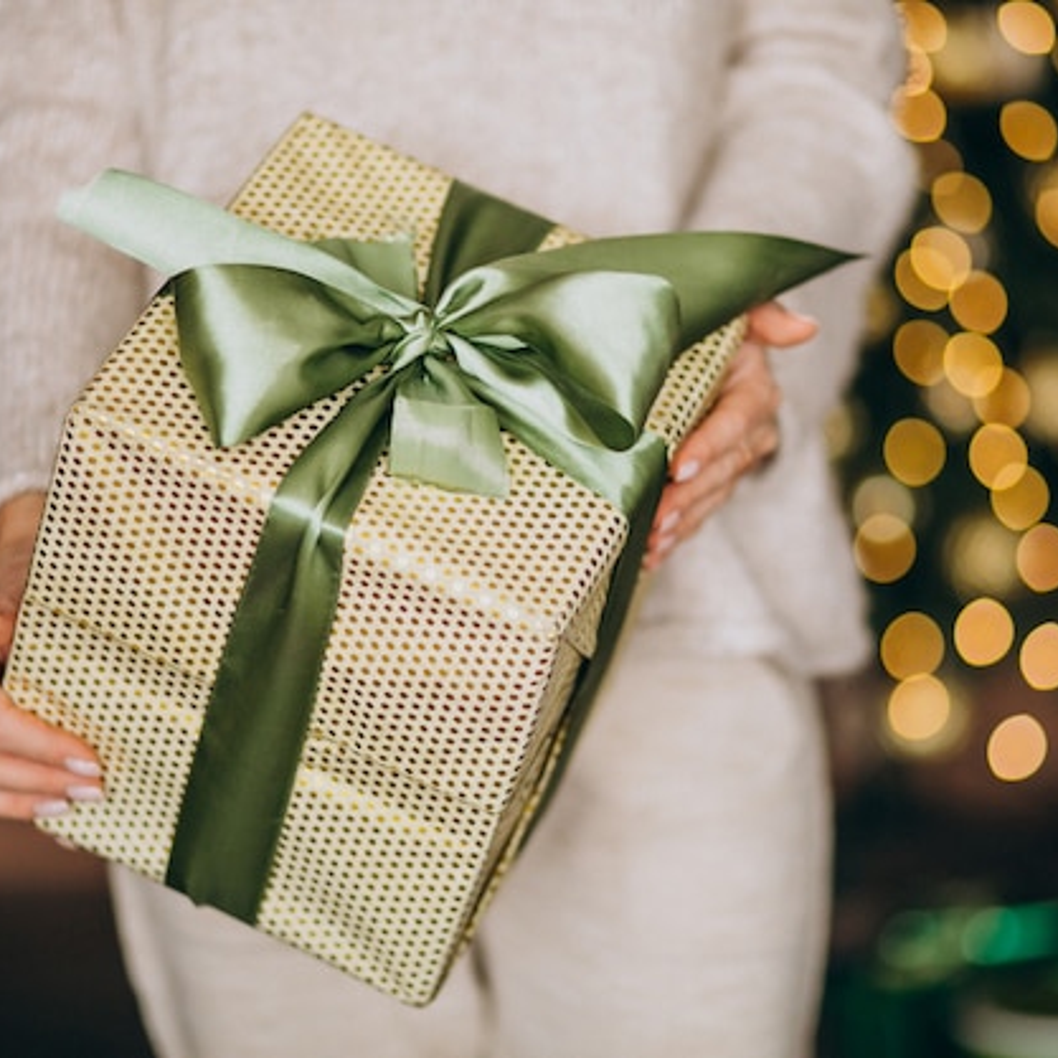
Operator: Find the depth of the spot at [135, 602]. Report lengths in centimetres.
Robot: 102.1 centimetres
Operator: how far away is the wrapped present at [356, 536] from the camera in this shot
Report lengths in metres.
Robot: 0.987 metres
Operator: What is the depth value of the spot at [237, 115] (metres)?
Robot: 1.199 metres
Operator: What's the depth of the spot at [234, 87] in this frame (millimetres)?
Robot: 1197 millimetres
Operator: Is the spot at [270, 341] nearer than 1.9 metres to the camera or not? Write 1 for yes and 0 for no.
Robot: 1
